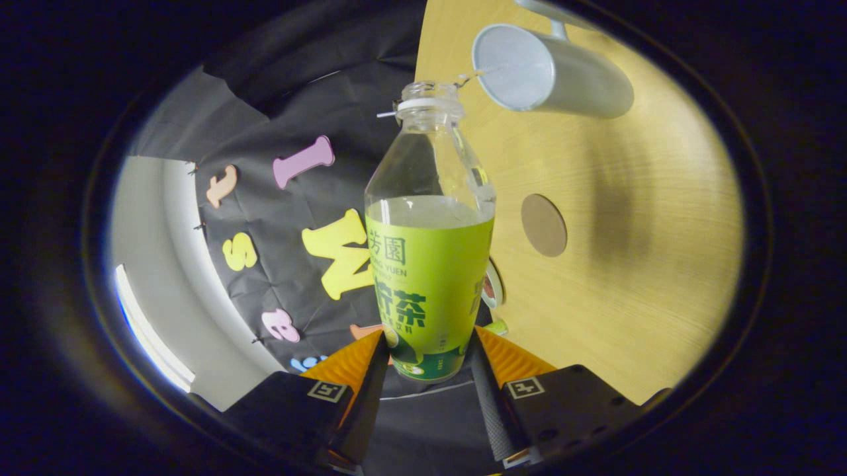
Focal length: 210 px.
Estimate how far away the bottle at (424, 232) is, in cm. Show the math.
Physical span ≈ 5.3 cm
Edge pixels: (367, 232), (492, 232)
Span in the image = 492 - 367 = 125 px
Depth = focal length * physical span / span in the image = 210 * 5.3 / 125 = 8.9 cm
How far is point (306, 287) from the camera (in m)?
0.814
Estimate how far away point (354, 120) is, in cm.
66.8
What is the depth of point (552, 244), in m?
0.301
